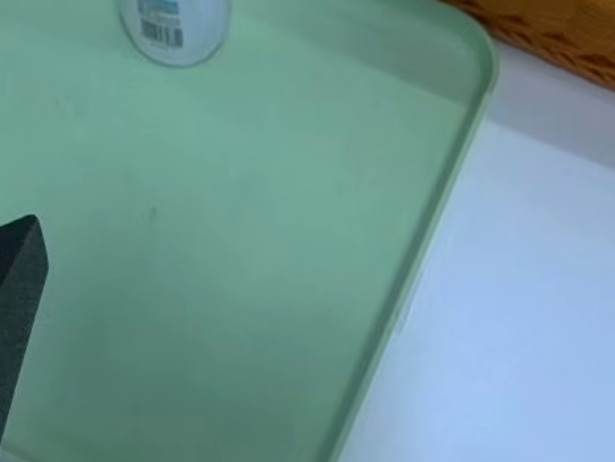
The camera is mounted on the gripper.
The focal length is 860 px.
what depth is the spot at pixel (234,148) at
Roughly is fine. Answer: 37 cm.
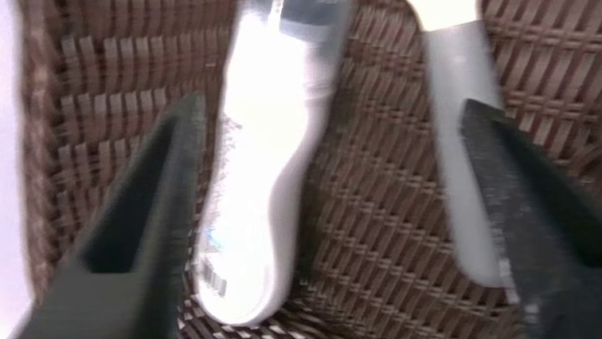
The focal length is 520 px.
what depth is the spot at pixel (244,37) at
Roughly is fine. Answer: 17 cm.
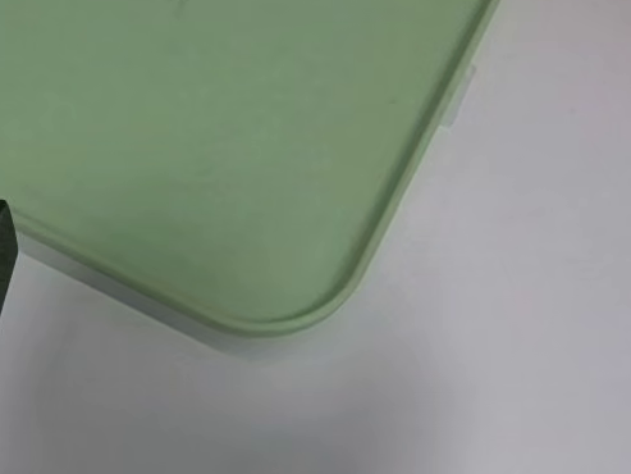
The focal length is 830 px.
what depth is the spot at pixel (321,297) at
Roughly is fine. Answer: 27 cm.
